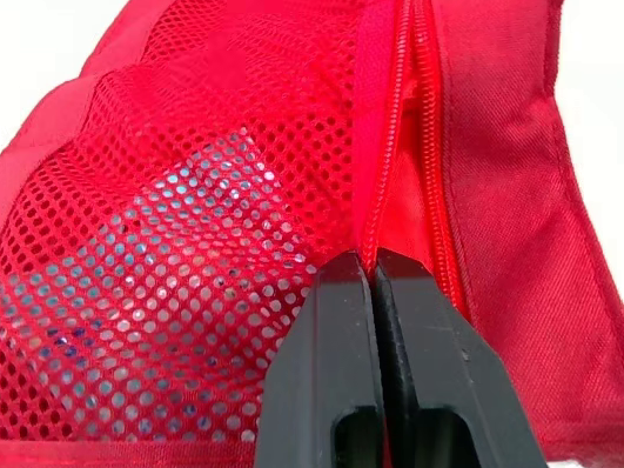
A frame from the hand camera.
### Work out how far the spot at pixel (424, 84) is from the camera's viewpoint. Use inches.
4.4 inches

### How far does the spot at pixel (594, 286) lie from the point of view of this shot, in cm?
9.2 centimeters

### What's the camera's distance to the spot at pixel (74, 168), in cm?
13.3 centimeters

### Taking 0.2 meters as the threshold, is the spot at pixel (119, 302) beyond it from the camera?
Nope

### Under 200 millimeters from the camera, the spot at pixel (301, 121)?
Yep

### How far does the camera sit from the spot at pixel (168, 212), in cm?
11.9 centimeters

